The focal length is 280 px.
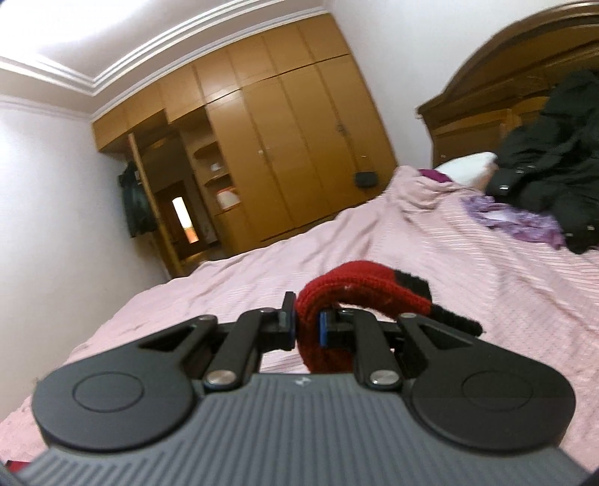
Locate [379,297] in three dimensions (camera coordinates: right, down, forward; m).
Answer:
(0.031, 0.027, 0.111)

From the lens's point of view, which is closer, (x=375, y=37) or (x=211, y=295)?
(x=211, y=295)

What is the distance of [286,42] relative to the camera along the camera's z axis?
2.42 meters

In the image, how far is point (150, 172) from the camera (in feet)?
11.21

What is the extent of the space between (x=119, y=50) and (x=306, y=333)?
10.214 feet

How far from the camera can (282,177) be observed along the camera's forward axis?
2665 mm

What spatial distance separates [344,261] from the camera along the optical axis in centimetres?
81.5

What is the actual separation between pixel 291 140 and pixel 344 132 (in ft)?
1.74

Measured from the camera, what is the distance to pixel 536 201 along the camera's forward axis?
439mm

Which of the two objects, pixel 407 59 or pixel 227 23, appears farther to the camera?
pixel 227 23

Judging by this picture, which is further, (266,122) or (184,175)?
(184,175)

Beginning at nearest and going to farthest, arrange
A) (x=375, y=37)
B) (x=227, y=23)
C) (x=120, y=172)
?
1. (x=375, y=37)
2. (x=227, y=23)
3. (x=120, y=172)

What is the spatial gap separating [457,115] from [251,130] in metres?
1.92

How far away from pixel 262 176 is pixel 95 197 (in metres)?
1.89

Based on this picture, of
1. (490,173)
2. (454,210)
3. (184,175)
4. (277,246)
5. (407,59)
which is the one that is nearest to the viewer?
(454,210)

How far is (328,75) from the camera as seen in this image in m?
2.50

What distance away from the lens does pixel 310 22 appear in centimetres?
237.4

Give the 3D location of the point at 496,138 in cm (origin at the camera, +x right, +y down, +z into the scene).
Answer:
(84.0, -41.3, 95.2)

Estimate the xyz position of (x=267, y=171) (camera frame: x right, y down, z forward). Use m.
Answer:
(-0.360, -0.593, 2.655)

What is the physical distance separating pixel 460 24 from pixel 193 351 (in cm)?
155.3

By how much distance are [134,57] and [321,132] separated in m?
2.14

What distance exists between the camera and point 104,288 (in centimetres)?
213.6

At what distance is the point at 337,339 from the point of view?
0.10 meters
